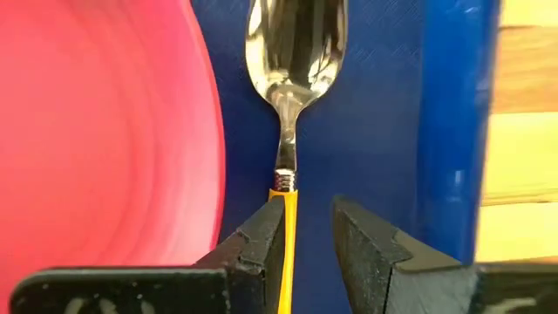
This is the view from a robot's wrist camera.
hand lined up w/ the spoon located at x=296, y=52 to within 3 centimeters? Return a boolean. false
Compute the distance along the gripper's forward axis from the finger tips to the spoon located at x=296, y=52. 3.1 centimeters
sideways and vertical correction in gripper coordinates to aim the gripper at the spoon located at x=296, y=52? left: 0.5 centimeters, up: 5.5 centimeters
